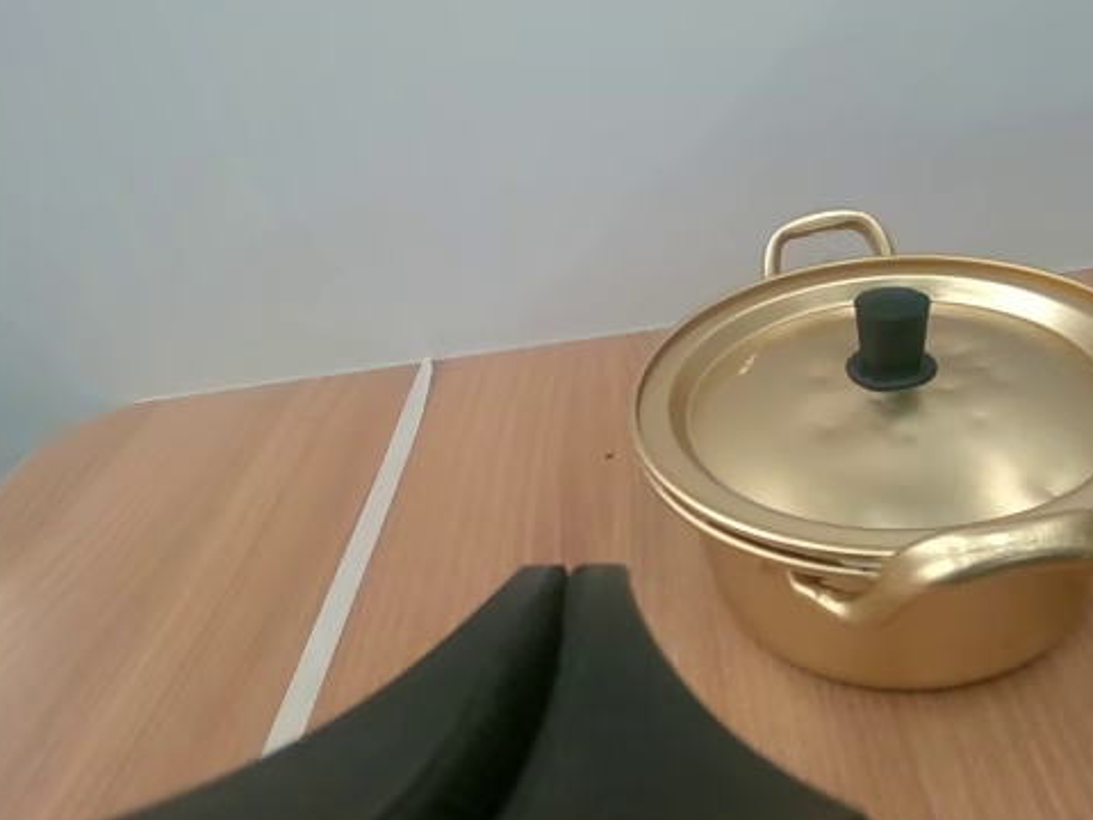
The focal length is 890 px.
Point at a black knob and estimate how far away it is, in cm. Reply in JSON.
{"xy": [893, 315], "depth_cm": 25.9}
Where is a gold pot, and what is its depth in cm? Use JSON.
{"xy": [914, 470], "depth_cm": 24.4}
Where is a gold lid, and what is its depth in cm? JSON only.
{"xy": [1055, 406], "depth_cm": 25.9}
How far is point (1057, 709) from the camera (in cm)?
25.6
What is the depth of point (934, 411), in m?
0.260
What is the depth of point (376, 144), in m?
0.439
